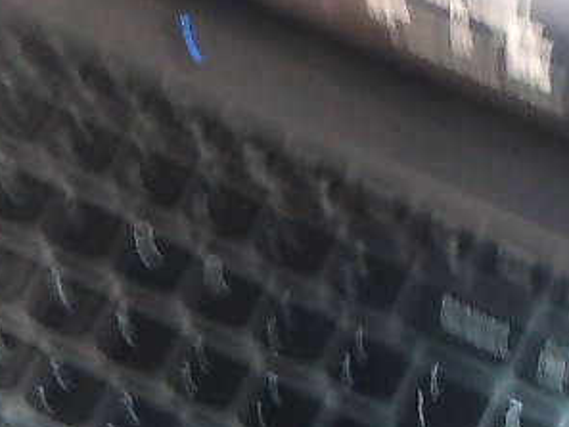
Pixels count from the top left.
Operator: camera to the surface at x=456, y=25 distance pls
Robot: I'd say 0.173 m.
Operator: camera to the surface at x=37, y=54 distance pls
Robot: I'd say 0.224 m.
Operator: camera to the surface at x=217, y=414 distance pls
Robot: I'd say 0.200 m.
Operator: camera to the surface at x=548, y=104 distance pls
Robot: I'd say 0.184 m.
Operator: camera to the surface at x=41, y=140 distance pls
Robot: I'd say 0.219 m.
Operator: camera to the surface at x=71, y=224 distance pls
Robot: I'd say 0.214 m.
